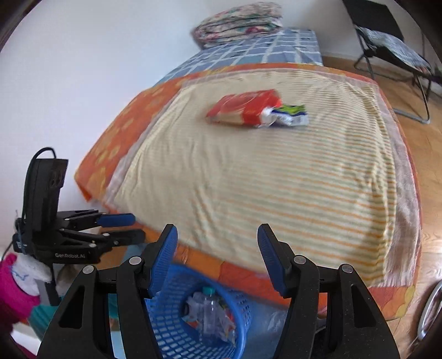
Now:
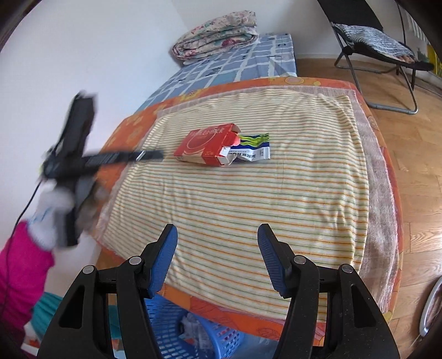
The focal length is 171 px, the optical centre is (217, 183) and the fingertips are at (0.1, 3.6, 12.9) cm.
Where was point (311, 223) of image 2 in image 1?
[349, 186]
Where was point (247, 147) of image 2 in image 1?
[285, 113]
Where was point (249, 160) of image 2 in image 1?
[287, 125]
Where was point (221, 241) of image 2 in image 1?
[261, 198]
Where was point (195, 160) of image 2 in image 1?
[232, 120]
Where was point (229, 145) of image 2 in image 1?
[271, 107]
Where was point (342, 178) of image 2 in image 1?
[372, 152]
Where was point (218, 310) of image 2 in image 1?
[254, 278]
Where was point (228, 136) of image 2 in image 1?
[269, 99]
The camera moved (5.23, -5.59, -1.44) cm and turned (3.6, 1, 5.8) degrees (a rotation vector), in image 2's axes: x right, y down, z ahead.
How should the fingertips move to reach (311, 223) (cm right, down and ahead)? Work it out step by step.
Match in image 1: (349, 186)
Lens distortion: too large to triangulate
Depth by eye ≈ 19.9 cm
Right of the camera ≈ 12.6 cm
Down from the camera ≈ 5.4 cm
From the fingertips = (right, down, depth) - fingertips = (12.6, 5.4, 19.9) - (0.1, 3.6, 12.9) = (12.5, 1.8, 7.0) cm
Would the fingertips close on that exact spot? no
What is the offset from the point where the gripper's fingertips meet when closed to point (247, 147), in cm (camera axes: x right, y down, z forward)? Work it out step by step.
Match in image 1: (285, 113)
Lens distortion: too large to triangulate
Depth by eye ≈ 29.4 cm
Right of the camera ≈ 5.4 cm
Down from the camera ≈ -6.4 cm
From the fingertips = (right, down, depth) - fingertips = (5.4, -6.4, 29.4) - (0.1, 3.6, 12.9) = (5.3, -10.0, 16.5) cm
Would the fingertips close on that exact spot? no
